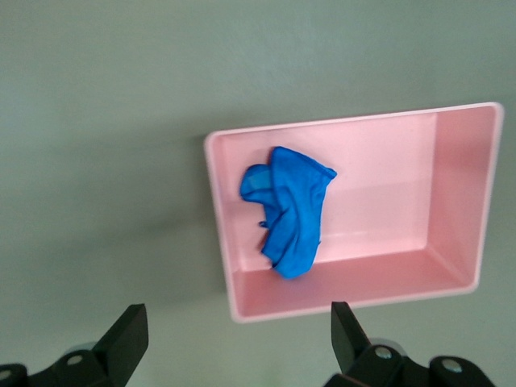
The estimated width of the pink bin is 320 millimetres.
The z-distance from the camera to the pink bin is 452 millimetres.
